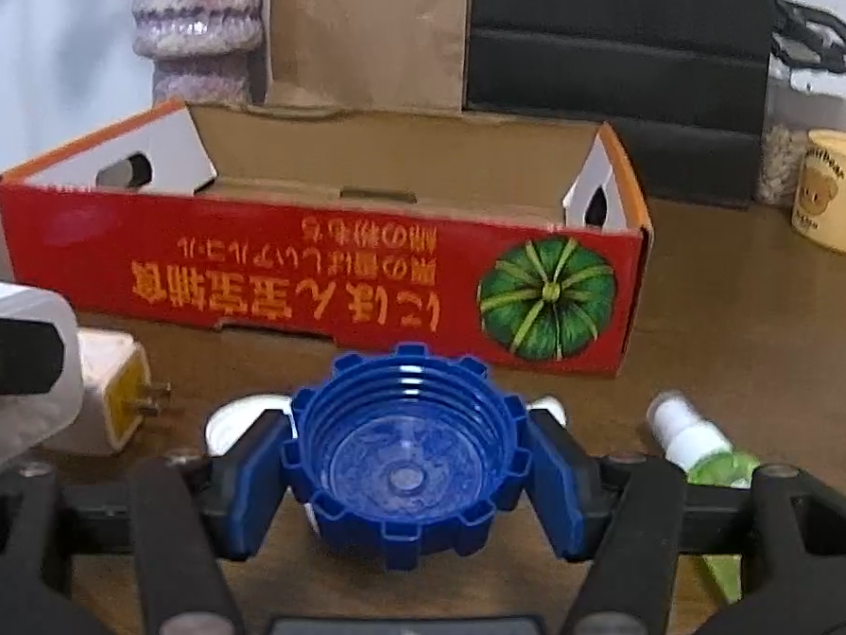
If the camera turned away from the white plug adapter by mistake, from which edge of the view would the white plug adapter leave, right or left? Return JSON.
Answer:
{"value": "left"}
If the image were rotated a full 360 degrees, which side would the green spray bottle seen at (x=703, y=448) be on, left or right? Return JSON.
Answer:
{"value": "right"}
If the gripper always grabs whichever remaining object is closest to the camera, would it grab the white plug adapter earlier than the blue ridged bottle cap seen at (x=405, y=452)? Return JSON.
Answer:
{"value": "no"}
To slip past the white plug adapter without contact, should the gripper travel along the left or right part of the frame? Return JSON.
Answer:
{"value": "right"}
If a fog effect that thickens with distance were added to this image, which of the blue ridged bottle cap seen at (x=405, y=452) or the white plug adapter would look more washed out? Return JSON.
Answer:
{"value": "the white plug adapter"}
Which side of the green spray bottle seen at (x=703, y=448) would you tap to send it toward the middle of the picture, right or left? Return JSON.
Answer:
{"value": "right"}
